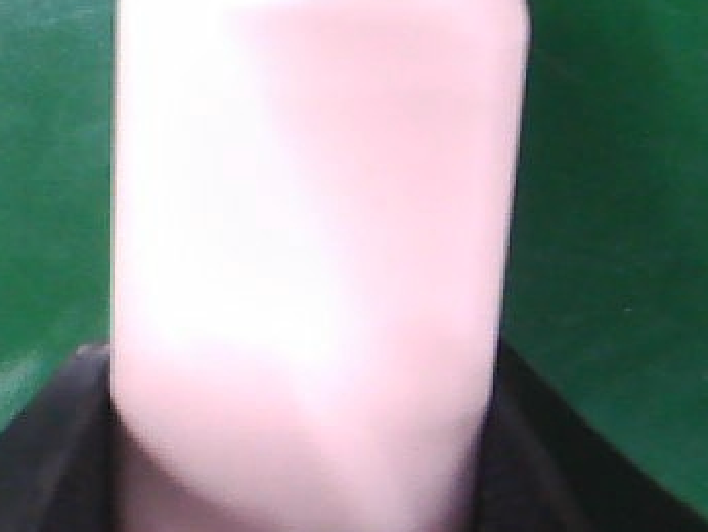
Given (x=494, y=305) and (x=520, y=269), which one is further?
(x=520, y=269)

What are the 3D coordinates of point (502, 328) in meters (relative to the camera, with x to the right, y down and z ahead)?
(0.034, 0.014, 0.239)

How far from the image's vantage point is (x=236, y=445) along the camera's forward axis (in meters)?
0.092

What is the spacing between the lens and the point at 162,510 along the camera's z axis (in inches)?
3.23

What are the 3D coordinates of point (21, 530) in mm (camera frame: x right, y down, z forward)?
(-27, 21, 83)

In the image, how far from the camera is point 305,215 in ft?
0.313

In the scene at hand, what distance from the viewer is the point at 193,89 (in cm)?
9.4

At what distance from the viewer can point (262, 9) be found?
3.57 inches

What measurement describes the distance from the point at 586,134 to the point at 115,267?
13.5 cm

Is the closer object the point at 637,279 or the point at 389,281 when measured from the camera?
the point at 389,281

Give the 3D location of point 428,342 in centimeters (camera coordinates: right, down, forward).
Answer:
(0.7, 0.8, 10.2)

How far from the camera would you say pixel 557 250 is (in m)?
0.231

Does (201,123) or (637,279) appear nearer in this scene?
(201,123)

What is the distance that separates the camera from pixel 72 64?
0.218 m

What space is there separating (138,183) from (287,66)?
0.068 ft

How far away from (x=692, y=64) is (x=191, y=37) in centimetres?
15.0

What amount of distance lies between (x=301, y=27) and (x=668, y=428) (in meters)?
0.184

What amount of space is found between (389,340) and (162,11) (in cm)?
3.9

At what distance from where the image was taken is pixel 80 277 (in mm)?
237

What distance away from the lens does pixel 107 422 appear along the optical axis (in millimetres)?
108

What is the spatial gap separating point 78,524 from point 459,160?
5.0 centimetres
